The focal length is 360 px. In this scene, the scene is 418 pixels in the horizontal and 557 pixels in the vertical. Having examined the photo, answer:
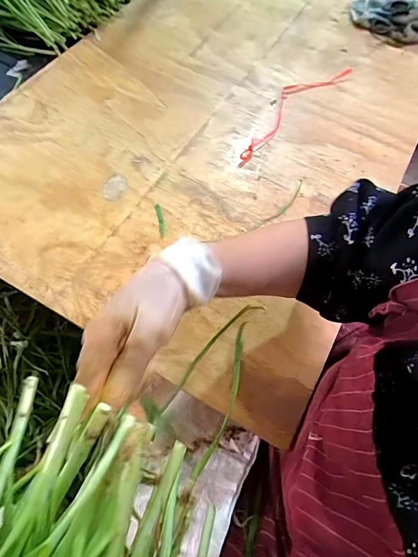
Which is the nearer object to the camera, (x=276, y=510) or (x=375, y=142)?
(x=276, y=510)

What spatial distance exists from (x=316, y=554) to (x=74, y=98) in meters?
0.653

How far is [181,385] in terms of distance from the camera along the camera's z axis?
390 mm

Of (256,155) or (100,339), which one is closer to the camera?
(100,339)

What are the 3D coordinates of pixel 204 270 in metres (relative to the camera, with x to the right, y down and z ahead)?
(-0.003, -0.006, 0.274)

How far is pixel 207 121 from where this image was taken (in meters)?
0.578

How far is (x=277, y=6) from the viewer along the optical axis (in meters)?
0.756

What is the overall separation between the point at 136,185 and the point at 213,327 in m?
0.235

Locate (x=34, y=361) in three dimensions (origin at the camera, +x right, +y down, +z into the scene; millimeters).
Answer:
(-301, 142, 613)

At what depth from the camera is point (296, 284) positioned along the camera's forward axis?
339 mm

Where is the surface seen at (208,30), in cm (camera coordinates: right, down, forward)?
(-0.1, -49.0, 70.3)

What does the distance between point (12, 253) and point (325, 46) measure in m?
0.694

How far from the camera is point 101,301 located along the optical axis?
1.399ft

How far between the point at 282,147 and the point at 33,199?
378 mm

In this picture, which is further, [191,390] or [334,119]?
[334,119]

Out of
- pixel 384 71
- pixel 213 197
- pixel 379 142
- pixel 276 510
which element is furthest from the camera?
pixel 384 71

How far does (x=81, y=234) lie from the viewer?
1.523 ft

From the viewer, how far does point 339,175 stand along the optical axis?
1.785 ft

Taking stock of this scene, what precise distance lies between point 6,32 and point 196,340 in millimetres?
699

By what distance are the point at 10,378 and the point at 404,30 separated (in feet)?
3.328

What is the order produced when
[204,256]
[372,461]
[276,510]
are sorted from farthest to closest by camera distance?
[276,510], [204,256], [372,461]

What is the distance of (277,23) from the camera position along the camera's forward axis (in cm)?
73.2

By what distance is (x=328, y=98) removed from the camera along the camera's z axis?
63.6cm
